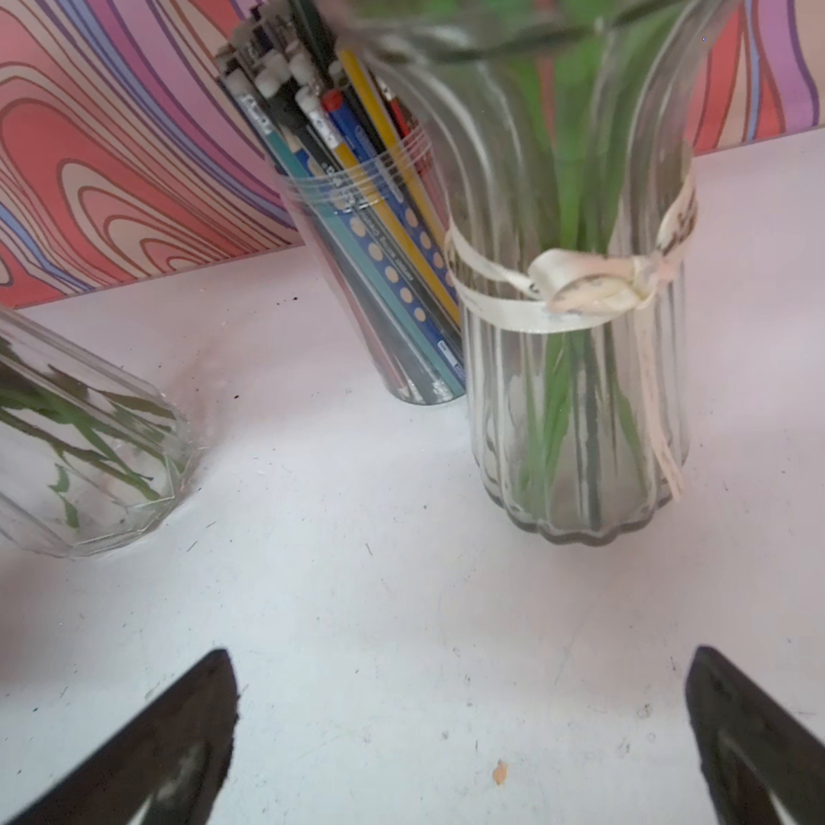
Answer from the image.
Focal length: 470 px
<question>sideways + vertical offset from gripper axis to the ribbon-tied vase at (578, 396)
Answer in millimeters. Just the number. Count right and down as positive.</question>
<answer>37, -21</answer>
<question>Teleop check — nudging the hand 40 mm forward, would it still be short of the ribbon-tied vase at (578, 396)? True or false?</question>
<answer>True.</answer>
